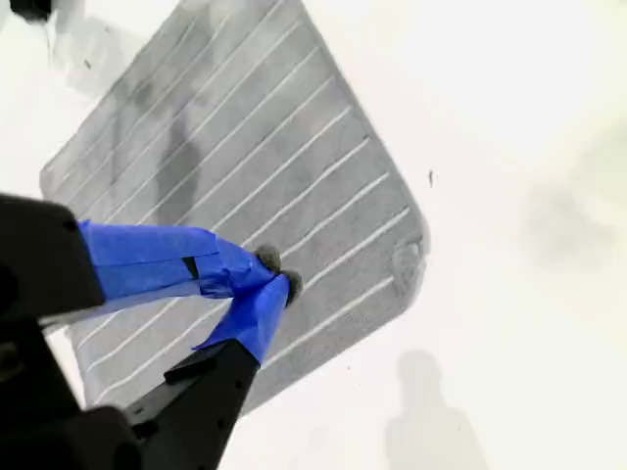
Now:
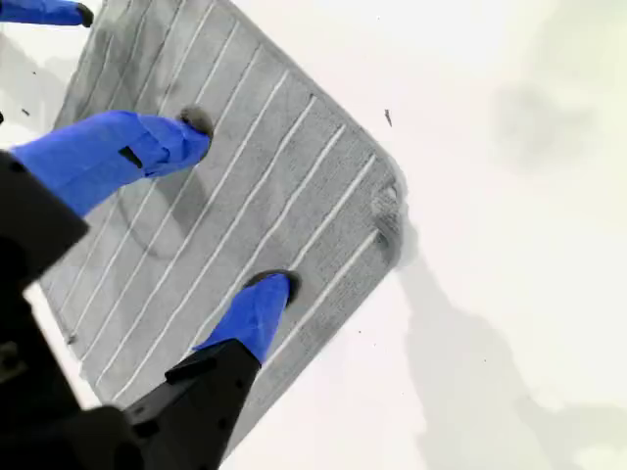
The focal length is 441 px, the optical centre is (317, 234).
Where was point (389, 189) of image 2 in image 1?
[414, 245]
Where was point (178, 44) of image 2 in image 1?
[254, 50]
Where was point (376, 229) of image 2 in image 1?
[391, 277]
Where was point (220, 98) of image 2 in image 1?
[280, 112]
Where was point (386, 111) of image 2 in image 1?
[430, 172]
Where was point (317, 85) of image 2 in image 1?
[374, 129]
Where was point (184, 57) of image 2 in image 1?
[257, 63]
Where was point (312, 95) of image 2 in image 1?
[366, 136]
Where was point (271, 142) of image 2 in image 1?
[316, 167]
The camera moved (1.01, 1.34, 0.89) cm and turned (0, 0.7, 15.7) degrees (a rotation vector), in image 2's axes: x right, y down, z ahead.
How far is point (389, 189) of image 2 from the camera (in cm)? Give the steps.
Same point in image 1: (414, 245)
Lens distortion: small
Without the rotation = (414, 245) rotated by (0, -0.7, -15.7) degrees = (408, 219)
Parallax in y = 219 - 189 = 30 px
Pixels from centre = 219 - 234 = -15 px
Depth = (focal length × move down - pixels from centre × move ahead) / parallax = (441 × 1.34 - (-15) × 0.89) / 30 = (590.94 - (-13.35)) / 30 = 604.29 / 30 = 20.1 cm
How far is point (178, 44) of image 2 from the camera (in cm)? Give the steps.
Same point in image 1: (254, 50)
Lens distortion: small
Without the rotation = (254, 50) rotated by (0, -0.7, -15.7) degrees = (201, 74)
Parallax in y = 74 - 44 = 30 px
Pixels from centre = 74 - 234 = -160 px
Depth = (focal length × move down - pixels from centre × move ahead) / parallax = (441 × 1.34 - (-160) × 0.89) / 30 = (590.94 - (-142.4)) / 30 = 733.34 / 30 = 24.4 cm
